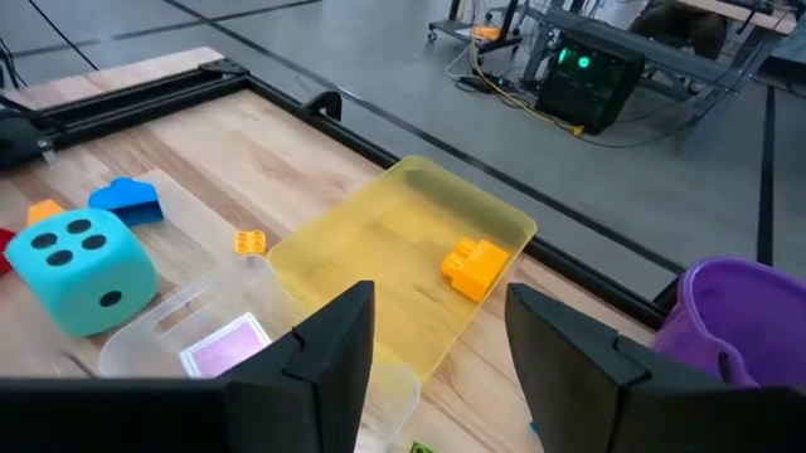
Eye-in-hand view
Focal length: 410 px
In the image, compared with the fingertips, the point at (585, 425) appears lower.
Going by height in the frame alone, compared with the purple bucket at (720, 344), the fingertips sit higher.
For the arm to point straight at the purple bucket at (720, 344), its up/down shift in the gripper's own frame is 125 millimetres down.
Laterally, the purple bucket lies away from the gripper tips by 217 millimetres right.
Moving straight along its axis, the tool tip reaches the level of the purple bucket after 149 millimetres.
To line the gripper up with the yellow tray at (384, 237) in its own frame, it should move 35 millimetres left and 134 millimetres down.
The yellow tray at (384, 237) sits 402 millimetres from the gripper's fingertips.
